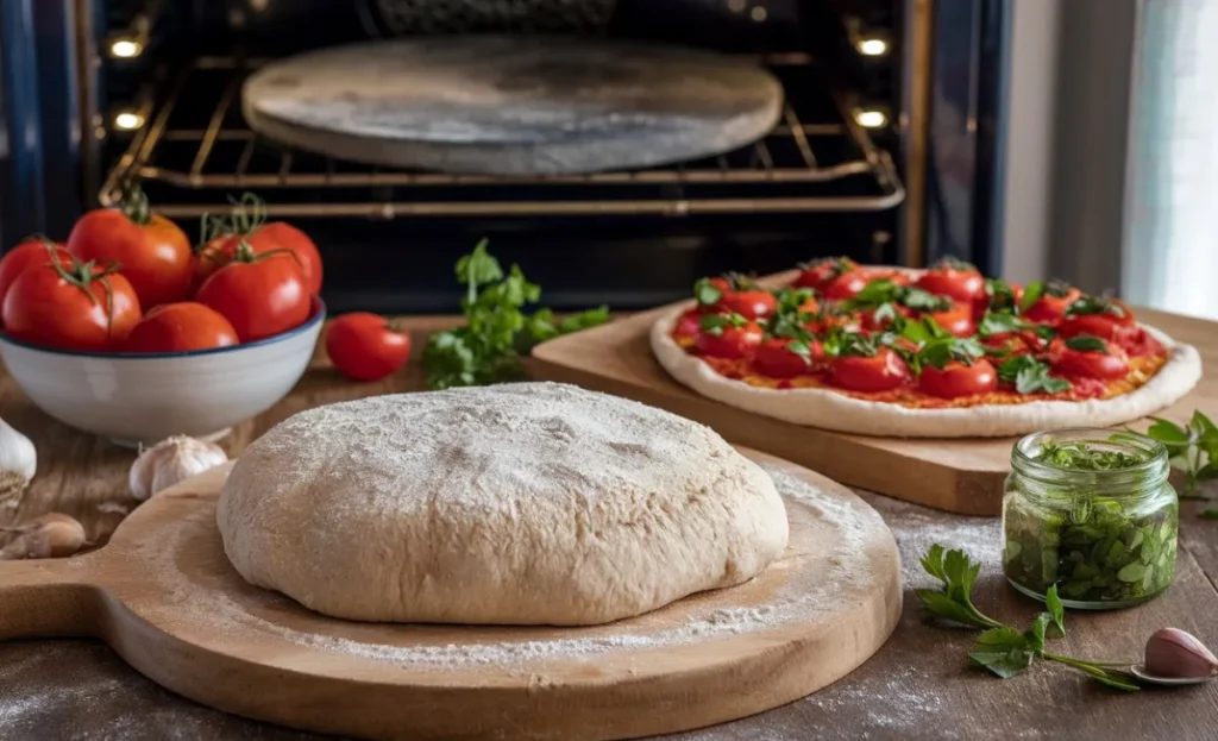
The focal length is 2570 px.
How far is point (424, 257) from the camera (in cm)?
171.7
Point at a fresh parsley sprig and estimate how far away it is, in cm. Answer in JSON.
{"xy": [1000, 636], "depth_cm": 101.8}
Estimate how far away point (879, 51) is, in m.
1.702
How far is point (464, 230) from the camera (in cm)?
172.0
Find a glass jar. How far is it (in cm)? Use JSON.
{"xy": [1088, 517], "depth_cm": 104.2}
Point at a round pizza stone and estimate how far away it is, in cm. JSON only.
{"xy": [513, 105], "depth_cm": 166.2}
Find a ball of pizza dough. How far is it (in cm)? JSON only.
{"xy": [495, 509], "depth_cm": 101.8}
